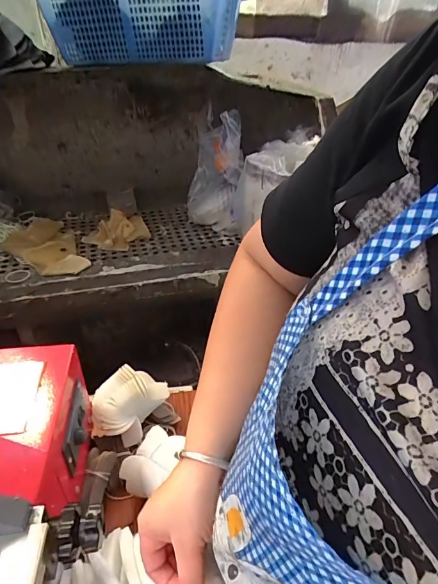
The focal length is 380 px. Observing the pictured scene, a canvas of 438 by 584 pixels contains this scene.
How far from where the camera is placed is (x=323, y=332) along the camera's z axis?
217mm

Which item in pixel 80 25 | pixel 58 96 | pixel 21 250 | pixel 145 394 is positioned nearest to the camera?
pixel 145 394

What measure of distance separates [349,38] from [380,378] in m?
2.673

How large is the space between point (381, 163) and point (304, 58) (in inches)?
99.35

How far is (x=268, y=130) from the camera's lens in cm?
109.2

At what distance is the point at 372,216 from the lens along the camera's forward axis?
0.683ft

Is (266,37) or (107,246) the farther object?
(266,37)

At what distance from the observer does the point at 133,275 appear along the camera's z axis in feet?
2.619

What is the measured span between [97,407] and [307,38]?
2.509 metres

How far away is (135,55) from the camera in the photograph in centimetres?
76.9

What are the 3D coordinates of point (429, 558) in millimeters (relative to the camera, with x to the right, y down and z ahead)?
(86, 108, 154)

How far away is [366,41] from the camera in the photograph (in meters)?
2.250

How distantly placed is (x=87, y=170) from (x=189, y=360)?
25.34 inches

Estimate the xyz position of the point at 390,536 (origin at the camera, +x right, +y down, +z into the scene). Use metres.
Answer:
(0.076, 0.108, 0.168)

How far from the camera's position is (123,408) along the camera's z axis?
548 millimetres

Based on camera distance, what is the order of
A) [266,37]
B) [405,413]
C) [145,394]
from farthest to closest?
[266,37]
[145,394]
[405,413]

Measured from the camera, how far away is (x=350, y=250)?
0.741 feet

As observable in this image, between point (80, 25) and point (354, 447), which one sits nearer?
point (354, 447)

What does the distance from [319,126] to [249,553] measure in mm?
841

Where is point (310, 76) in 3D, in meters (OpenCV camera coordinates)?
(0.573, -1.352, 2.386)

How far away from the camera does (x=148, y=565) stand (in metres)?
0.328

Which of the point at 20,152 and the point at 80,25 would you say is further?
the point at 20,152

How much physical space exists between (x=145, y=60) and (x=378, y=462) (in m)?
0.832
